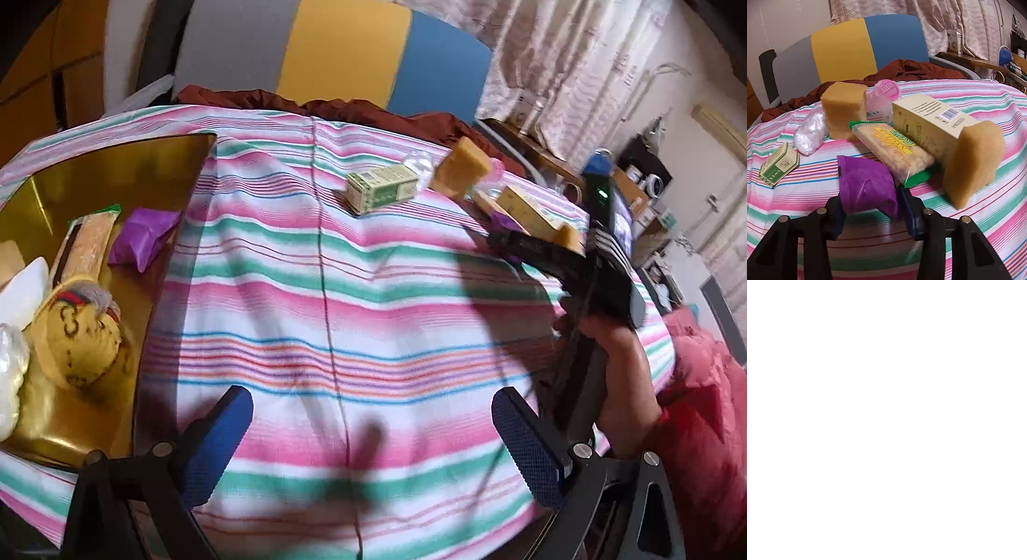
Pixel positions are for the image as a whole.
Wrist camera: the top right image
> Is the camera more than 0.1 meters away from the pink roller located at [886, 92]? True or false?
true
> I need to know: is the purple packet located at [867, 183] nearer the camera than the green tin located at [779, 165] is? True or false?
true
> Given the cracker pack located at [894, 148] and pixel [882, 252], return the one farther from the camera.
the cracker pack located at [894, 148]
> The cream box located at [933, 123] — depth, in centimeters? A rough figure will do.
12 centimeters
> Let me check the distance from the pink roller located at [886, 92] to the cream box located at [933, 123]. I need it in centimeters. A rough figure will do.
8 centimeters
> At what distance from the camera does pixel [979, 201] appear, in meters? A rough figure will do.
0.10 meters
